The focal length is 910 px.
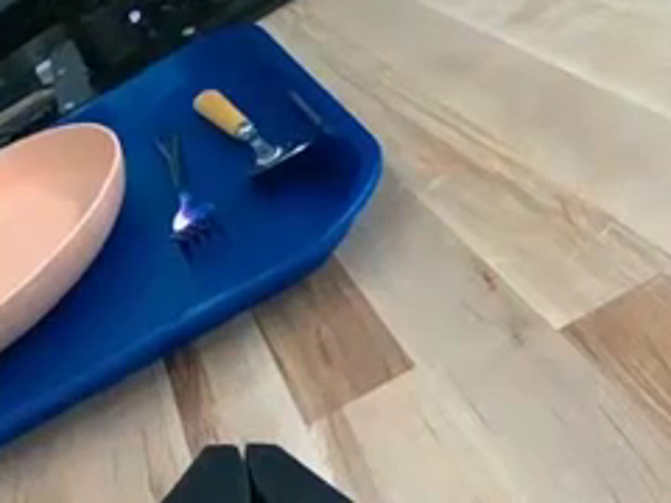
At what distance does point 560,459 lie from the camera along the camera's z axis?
0.27 meters

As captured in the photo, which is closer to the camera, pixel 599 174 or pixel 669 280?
pixel 669 280

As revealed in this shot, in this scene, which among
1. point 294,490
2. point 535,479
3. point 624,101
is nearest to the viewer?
point 294,490

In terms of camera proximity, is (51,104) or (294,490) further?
(51,104)

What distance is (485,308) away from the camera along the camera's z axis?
34.0cm

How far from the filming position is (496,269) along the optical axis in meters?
0.36

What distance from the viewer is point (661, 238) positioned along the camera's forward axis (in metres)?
0.33

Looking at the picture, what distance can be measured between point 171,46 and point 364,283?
381mm

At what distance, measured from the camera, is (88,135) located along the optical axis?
1.856 feet

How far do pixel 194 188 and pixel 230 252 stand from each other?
0.09 m

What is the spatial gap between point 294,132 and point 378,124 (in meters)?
0.05

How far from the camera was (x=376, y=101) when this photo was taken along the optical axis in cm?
51.4

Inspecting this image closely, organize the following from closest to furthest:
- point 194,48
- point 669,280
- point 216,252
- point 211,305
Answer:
point 669,280, point 211,305, point 216,252, point 194,48

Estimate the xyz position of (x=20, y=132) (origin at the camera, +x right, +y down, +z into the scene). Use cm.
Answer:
(-25.0, -9.6, 70.2)

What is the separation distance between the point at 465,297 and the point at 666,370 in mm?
82

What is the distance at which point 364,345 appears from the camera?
35.1cm

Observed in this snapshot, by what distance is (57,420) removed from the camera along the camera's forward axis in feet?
1.28

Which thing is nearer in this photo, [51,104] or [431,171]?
[431,171]

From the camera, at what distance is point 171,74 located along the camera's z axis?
0.66 meters

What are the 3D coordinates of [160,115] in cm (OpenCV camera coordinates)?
(-12.4, -9.6, 63.8)

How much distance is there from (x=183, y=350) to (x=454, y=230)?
0.411ft

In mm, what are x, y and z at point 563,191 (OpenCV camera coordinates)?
(86, -22, 378)

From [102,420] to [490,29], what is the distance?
0.988 ft
